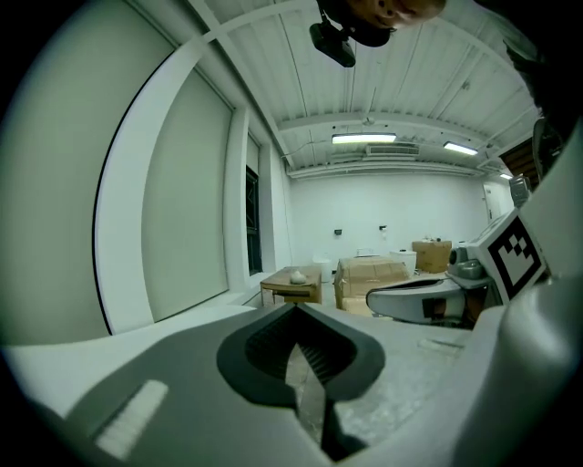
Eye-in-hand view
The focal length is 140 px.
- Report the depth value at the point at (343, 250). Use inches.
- Estimated at 119.0 in.
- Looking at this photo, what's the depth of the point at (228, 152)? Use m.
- Roughly 1.244 m.
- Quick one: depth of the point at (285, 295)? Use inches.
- It's about 38.8 in away.
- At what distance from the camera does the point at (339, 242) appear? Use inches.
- About 120.2 in.
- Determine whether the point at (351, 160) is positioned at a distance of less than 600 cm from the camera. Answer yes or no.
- yes
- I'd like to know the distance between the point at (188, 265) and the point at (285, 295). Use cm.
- About 73.9 cm, straight-line.
